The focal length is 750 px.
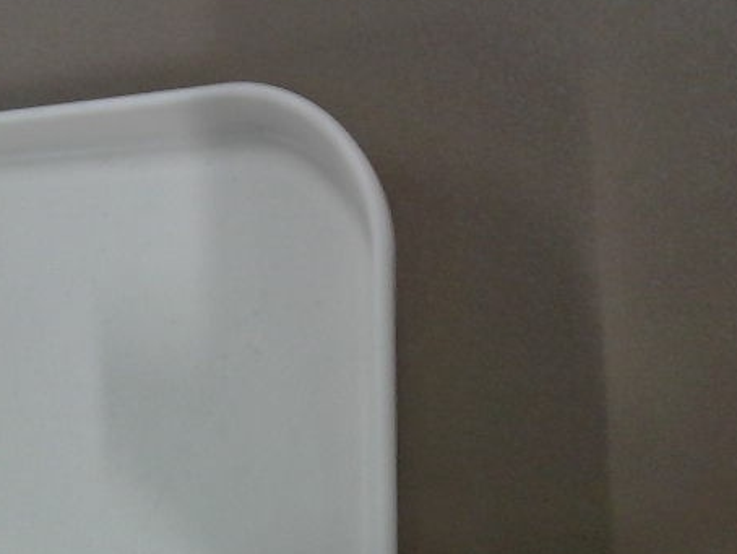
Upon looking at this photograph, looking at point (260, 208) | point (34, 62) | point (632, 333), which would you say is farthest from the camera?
point (34, 62)

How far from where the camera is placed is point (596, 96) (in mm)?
156

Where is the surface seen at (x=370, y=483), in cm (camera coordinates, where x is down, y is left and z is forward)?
(4.6, 0.0, 16.8)

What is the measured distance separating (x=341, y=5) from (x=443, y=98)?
3.3 cm

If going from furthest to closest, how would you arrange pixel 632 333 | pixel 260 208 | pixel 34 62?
pixel 34 62, pixel 260 208, pixel 632 333

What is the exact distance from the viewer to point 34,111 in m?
0.187

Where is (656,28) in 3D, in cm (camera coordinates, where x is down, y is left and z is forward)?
(-4.9, -5.7, 15.2)

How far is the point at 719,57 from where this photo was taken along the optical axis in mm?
149

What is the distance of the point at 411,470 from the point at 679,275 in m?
0.071

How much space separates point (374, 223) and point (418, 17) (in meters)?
0.047

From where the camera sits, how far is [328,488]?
172mm

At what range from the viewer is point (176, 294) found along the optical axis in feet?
0.602

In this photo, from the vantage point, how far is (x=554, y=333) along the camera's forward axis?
161mm

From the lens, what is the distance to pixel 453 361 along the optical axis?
168 mm

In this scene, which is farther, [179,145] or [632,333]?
[179,145]

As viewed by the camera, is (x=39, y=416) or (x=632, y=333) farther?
(x=39, y=416)

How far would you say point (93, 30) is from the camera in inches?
7.67

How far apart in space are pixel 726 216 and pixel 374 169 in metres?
0.072

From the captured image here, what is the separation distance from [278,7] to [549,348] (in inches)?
3.95

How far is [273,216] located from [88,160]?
5.4cm

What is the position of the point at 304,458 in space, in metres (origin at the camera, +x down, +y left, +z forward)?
(0.042, 0.015, 0.174)

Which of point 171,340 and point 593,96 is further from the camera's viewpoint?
point 171,340

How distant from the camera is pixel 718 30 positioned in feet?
0.488
